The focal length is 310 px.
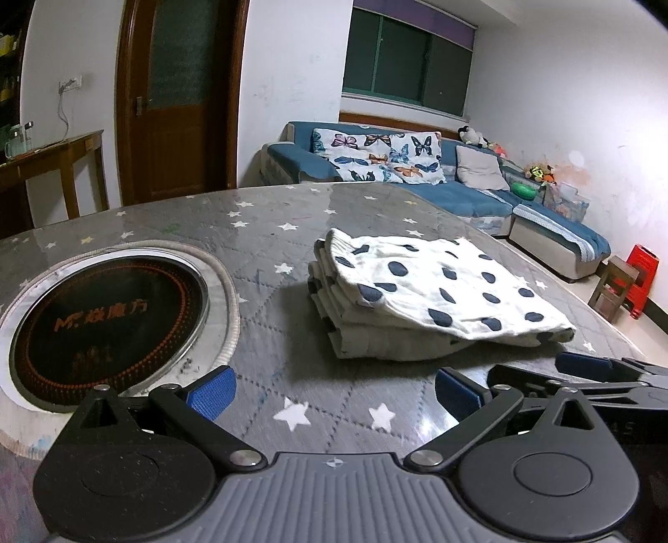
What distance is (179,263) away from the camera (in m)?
0.34

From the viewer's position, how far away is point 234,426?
17.8cm

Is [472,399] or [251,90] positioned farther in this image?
[251,90]

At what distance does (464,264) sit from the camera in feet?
1.09

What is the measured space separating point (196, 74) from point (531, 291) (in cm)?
243.1

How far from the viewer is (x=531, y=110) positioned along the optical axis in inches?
92.05

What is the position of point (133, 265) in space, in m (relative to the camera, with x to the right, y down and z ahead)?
(-0.245, -0.035, 0.320)

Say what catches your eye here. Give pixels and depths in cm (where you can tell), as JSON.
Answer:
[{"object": "red stool", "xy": [641, 280]}, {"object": "blue sofa", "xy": [459, 192], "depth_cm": 218.8}, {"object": "grey star-patterned table", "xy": [292, 234], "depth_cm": 41.8}, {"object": "wooden door", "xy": [175, 100], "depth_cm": 171.1}, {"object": "round black hotplate", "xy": [113, 318], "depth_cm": 24.4}, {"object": "wooden side table", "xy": [54, 163]}]

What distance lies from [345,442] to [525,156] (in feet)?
11.54

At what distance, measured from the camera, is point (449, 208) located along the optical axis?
191.1cm

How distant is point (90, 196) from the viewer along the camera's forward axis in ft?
5.22

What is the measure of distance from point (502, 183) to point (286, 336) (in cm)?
303.0

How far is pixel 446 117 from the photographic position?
114.84 inches

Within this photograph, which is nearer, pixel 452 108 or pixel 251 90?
pixel 251 90

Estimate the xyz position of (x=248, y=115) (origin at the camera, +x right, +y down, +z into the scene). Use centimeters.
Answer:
(-60.3, -123.7, 183.5)

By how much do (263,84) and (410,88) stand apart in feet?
6.19

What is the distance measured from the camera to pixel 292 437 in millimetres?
177

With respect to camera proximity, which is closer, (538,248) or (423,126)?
(538,248)
